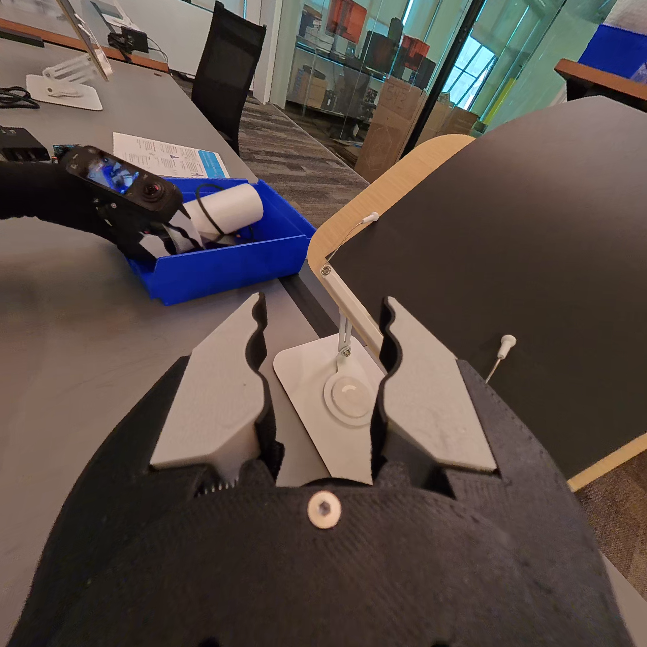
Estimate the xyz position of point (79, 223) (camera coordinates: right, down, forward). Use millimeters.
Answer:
(-298, -123, 332)

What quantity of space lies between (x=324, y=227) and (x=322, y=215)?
2159 millimetres

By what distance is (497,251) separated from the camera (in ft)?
0.850

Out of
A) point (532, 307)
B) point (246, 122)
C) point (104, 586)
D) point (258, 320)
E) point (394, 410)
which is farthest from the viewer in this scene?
point (246, 122)

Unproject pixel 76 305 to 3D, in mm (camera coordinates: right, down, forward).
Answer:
(-342, -25, 376)

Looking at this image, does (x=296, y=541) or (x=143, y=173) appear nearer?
(x=296, y=541)

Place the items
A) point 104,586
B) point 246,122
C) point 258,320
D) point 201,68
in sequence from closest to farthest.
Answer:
point 104,586 < point 258,320 < point 201,68 < point 246,122

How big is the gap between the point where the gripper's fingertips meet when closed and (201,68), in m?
1.893

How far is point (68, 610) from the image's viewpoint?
0.135ft

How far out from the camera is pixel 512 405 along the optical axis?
21.4cm

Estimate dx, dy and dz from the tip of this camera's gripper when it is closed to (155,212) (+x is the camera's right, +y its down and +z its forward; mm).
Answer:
(-177, -102, 134)

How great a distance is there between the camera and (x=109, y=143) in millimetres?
726

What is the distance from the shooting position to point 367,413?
0.392 meters

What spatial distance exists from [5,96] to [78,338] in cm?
84.3

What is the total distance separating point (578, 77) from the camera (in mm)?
975

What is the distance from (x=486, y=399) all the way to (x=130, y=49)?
2007 mm

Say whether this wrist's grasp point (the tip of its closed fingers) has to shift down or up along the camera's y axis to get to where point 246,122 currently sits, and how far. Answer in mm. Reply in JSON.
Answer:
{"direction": "up", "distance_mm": 2527}

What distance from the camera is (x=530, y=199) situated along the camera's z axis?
268 mm

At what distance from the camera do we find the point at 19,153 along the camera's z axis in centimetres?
56.0

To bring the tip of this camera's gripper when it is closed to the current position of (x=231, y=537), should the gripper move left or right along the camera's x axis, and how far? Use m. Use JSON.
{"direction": "left", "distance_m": 0.016}

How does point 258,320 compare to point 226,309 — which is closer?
point 258,320

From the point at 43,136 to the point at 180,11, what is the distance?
4.621 meters

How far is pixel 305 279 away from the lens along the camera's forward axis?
0.572m

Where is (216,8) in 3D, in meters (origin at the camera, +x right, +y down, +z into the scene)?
(-0.496, -1.459, 1.258)

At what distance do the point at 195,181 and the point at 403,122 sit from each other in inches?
121.07

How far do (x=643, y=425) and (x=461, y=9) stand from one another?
20.899 feet
